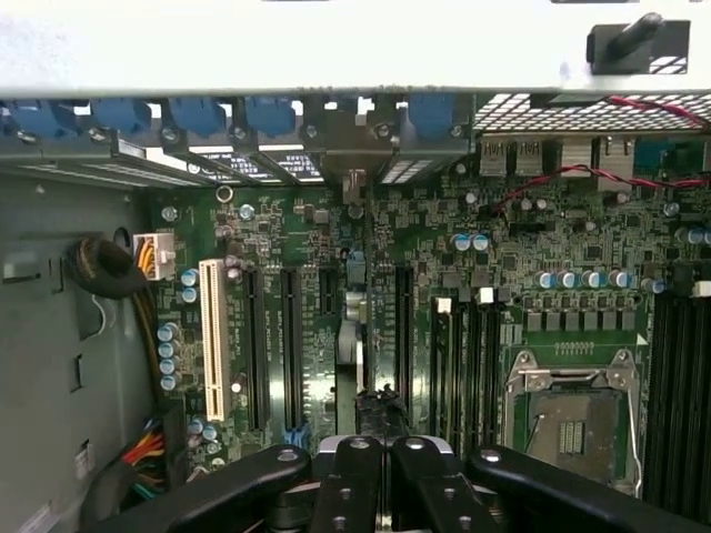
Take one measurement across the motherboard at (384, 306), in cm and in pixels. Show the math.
True span: about 27.5 cm
Edges: (156, 292), (653, 323)
Span in the image = sqrt((653 - 156)^2 + (323 - 292)^2) = 498 px
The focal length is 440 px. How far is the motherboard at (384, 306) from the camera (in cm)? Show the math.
Depth = focal length * true span / span in the image = 440 * 27.5 / 498 = 24.3 cm
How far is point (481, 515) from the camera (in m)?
0.075
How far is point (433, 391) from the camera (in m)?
0.243
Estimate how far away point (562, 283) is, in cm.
23.1
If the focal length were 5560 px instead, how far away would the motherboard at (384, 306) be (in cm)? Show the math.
Depth = focal length * true span / span in the image = 5560 * 27.5 / 498 = 307.0 cm
